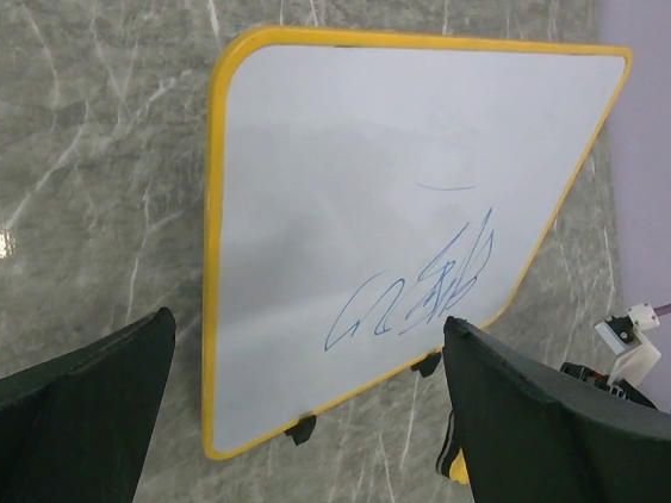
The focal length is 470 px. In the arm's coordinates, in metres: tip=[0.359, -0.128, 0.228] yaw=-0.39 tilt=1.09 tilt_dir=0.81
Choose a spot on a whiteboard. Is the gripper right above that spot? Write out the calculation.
Whiteboard: at (392, 172)
Where the gripper would land: (196, 319)
Gap right in the picture: about 0.092 m
Gap up in the picture: about 0.081 m
Picture right, in the arm's axes = (cos(yaw), sin(yaw)) = (cos(-0.39), sin(-0.39)) = (0.925, -0.380)
Picture up, in the arm's axes = (-sin(yaw), cos(yaw)) = (0.380, 0.925)
Move = gap right * picture right + gap up * picture up = 0.092 * (0.925, -0.380) + 0.081 * (0.380, 0.925) = (0.116, 0.040) m
Target = tip + move = (0.359, -0.128) + (0.116, 0.040) = (0.475, -0.088) m
Length of the move = sqrt(0.116^2 + 0.040^2) = 0.123 m
Lined up (within 0.02 m)? 0.123 >= 0.02, so no
